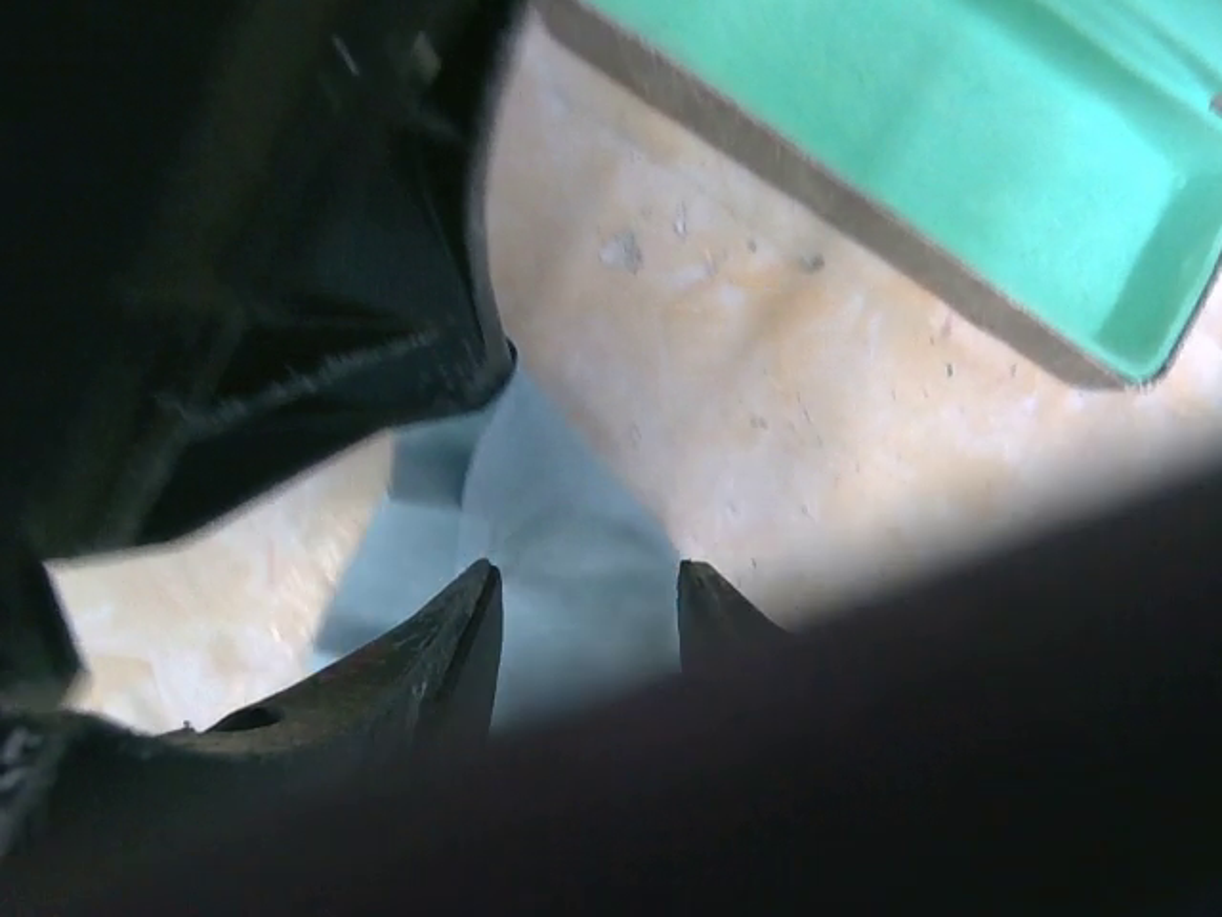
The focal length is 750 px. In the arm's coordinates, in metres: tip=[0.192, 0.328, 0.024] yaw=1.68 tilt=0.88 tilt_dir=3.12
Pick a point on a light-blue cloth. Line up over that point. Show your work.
Light-blue cloth: at (503, 486)
Going straight down, the gripper lands at: (583, 557)
Gap right in the image ≈ -0.017 m
Gap up in the image ≈ 0.015 m
Image right, in the arm's axes = (cos(yaw), sin(yaw)) = (cos(1.68), sin(1.68)) = (-0.109, 0.994)
Image up, in the arm's axes = (-sin(yaw), cos(yaw)) = (-0.994, -0.109)
Move = gap right × image right + gap up × image up = -0.017 × (-0.109, 0.994) + 0.015 × (-0.994, -0.109) = (-0.013, -0.019) m
Target = tip + move = (0.192, 0.328) + (-0.013, -0.019) = (0.179, 0.309) m
Distance to move = √((-0.013)² + (-0.019)²) = 0.023 m
Already lined up (within 0.02 m)? 0.023 ≥ 0.02, so no
